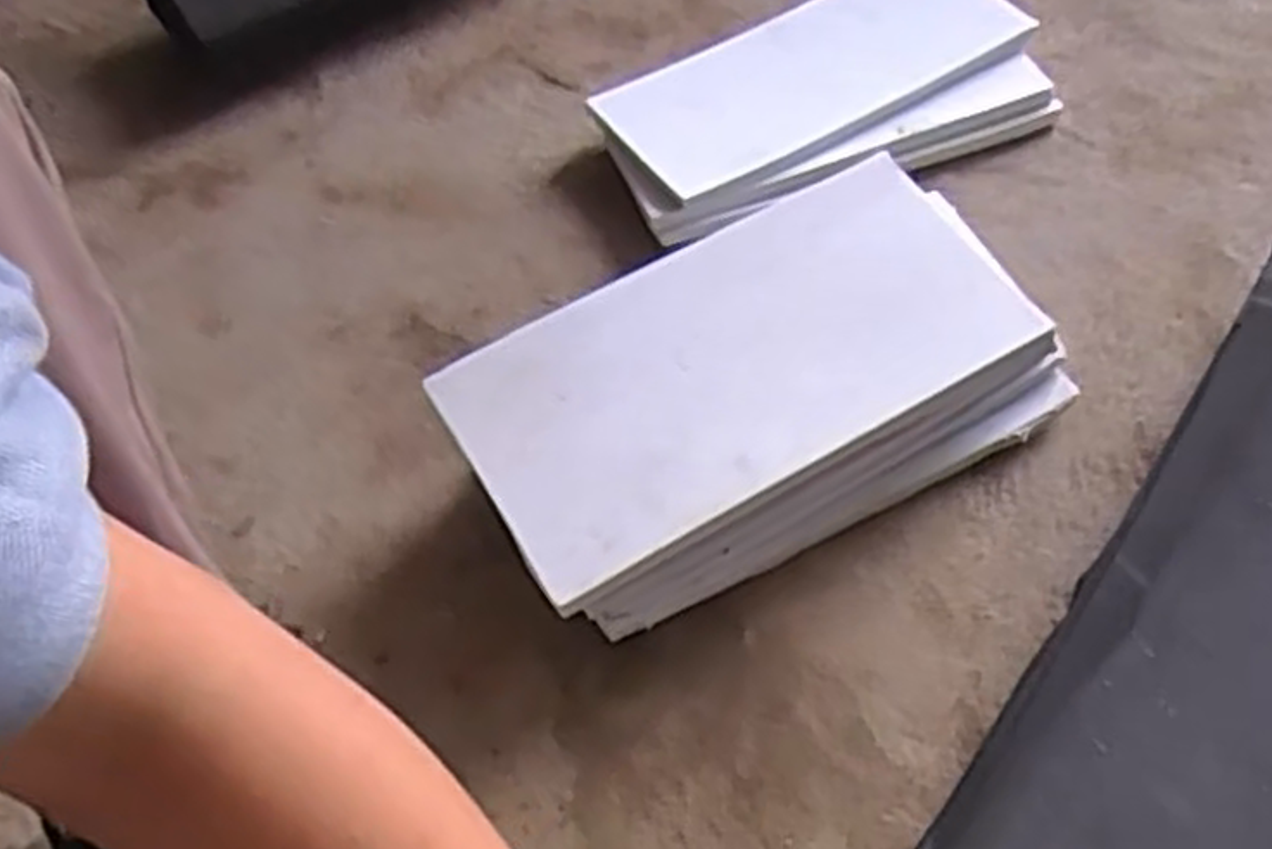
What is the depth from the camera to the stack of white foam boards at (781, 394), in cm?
62.4
